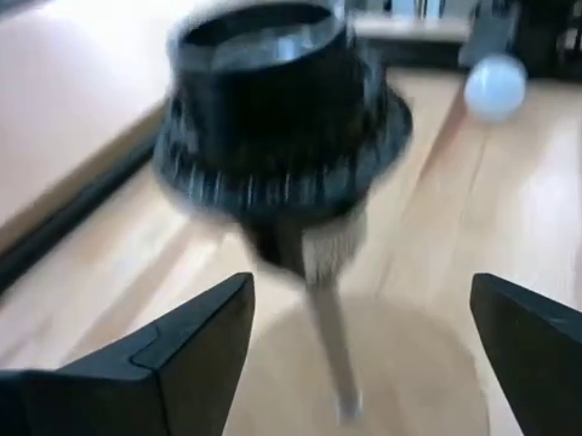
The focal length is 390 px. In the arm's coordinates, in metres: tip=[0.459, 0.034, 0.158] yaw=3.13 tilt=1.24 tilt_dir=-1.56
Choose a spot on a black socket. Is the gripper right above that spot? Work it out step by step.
Black socket: at (283, 103)
Where the gripper would land: (364, 289)
Offset right in the picture ~ -0.015 m
Offset up in the picture ~ 0.008 m
Picture right, in the arm's axes = (cos(yaw), sin(yaw)) = (cos(3.13), sin(3.13)) = (-1.000, 0.012)
Picture up, in the arm's axes = (-sin(yaw), cos(yaw)) = (-0.012, -1.000)
Move = offset right * picture right + offset up * picture up = -0.015 * (-1.000, 0.012) + 0.008 * (-0.012, -1.000) = (0.015, -0.008) m
Target = tip + move = (0.459, 0.034) + (0.015, -0.008) = (0.474, 0.026) m
Distance to move = sqrt(0.015**2 + (-0.008)**2) = 0.017 m
Lined up (within 0.02 m)? 0.017 < 0.02, so yes
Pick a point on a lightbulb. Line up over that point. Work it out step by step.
Lightbulb: at (495, 84)
Where the gripper would land: (364, 289)
Offset right in the picture ~ 0.165 m
Offset up in the picture ~ 0.348 m
Picture right, in the arm's axes = (cos(yaw), sin(yaw)) = (cos(3.13), sin(3.13)) = (-1.000, 0.012)
Picture up, in the arm's axes = (-sin(yaw), cos(yaw)) = (-0.012, -1.000)
Move = offset right * picture right + offset up * picture up = 0.165 * (-1.000, 0.012) + 0.348 * (-0.012, -1.000) = (-0.169, -0.346) m
Target = tip + move = (0.459, 0.034) + (-0.169, -0.346) = (0.290, -0.312) m
Distance to move = sqrt((-0.169)**2 + (-0.346)**2) = 0.385 m
Lined up to begin with (within 0.02 m)? 0.385 >= 0.02, so no
